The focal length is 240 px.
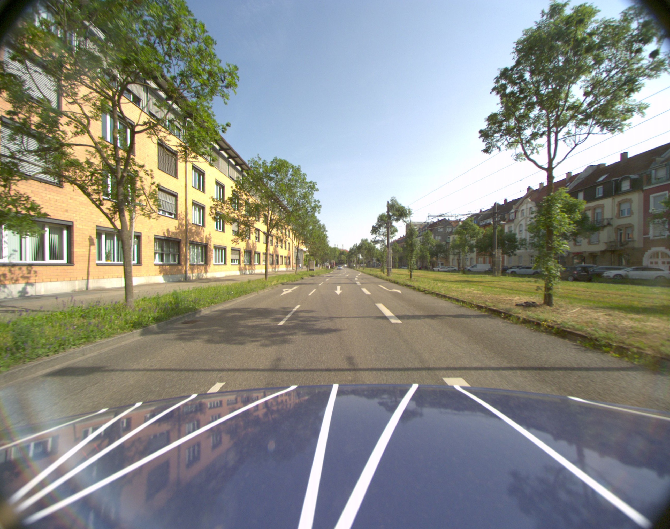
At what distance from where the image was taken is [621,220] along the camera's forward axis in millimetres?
31499

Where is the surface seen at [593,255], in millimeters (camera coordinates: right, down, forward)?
(38136, -1709, 34842)

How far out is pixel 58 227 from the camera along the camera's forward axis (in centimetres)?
1063

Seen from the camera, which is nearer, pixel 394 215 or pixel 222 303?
pixel 222 303

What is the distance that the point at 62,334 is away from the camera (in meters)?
5.13

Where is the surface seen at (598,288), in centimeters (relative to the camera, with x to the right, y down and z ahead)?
(1459, 120, 1310)

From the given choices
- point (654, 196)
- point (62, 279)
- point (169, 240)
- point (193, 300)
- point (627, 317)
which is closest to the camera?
point (627, 317)

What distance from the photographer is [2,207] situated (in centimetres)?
478

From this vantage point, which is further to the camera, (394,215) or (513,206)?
(513,206)

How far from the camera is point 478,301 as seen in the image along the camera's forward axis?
8.60 meters

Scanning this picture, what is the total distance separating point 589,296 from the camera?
33.8ft

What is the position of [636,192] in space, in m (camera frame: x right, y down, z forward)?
(38.11, -9.42, 29.90)

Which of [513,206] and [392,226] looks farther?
[513,206]

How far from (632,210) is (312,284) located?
42311 mm

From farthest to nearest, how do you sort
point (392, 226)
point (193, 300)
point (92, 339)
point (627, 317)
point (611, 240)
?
point (611, 240), point (392, 226), point (193, 300), point (627, 317), point (92, 339)

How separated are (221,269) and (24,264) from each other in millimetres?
14262

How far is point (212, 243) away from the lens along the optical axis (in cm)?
2302

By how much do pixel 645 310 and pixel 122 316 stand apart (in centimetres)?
1510

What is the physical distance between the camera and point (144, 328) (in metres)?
5.82

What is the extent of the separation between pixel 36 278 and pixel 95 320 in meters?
7.39

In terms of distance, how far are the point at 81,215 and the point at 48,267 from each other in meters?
2.76

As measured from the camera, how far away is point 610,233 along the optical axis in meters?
32.5

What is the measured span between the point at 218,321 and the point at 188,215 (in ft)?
52.5
